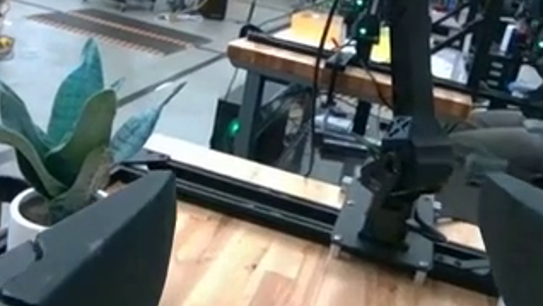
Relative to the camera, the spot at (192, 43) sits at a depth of 4939 mm.
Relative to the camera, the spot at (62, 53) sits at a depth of 4217 mm.
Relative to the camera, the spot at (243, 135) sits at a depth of 2057 mm.
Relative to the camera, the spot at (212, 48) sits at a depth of 4773 mm.
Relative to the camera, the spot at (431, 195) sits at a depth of 729 mm.
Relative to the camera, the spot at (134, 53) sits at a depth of 4393 mm.
